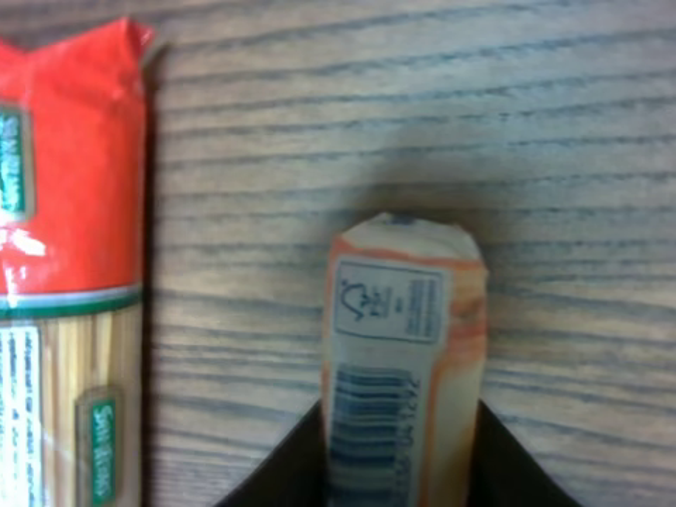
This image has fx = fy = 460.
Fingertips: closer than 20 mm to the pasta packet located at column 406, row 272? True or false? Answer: false
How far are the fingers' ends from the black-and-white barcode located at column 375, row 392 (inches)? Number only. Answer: 1
